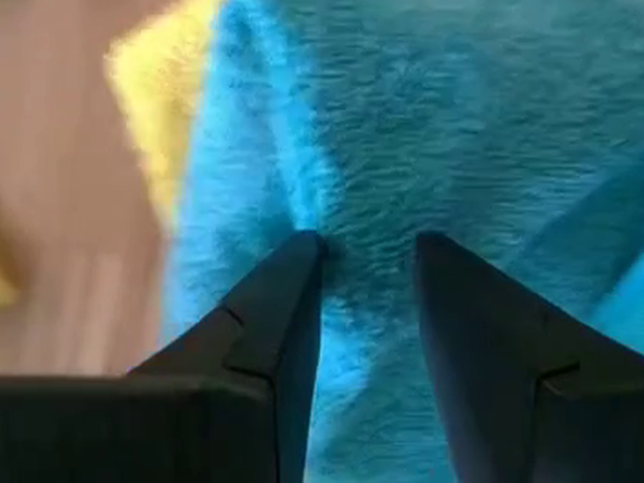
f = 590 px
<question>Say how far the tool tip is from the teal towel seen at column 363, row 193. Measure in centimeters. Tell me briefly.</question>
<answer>Close to 1.4 centimetres.</answer>
